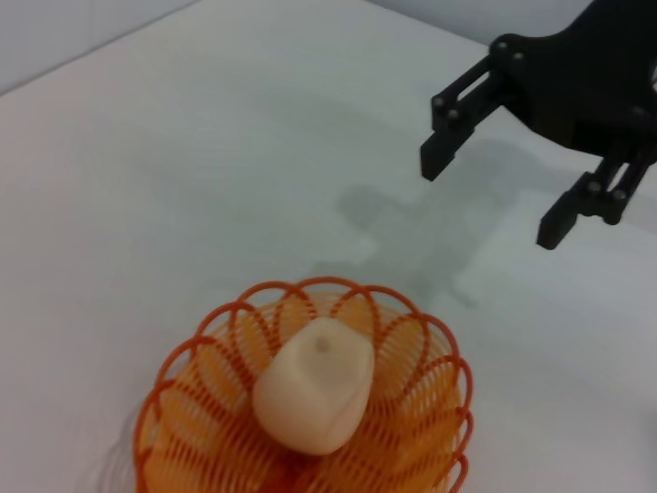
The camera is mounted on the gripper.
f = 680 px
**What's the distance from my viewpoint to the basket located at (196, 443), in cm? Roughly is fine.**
Its depth is about 30 centimeters.

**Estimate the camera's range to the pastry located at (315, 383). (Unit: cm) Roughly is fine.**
That's 31 centimeters.

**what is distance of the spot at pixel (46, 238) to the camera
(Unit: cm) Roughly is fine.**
Estimated at 41 centimeters.

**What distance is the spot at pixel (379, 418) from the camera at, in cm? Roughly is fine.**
Somewhere near 35 centimeters.

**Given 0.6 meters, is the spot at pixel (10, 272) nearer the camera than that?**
Yes.

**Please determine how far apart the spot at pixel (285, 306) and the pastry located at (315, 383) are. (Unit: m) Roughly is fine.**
It comes to 0.06 meters.

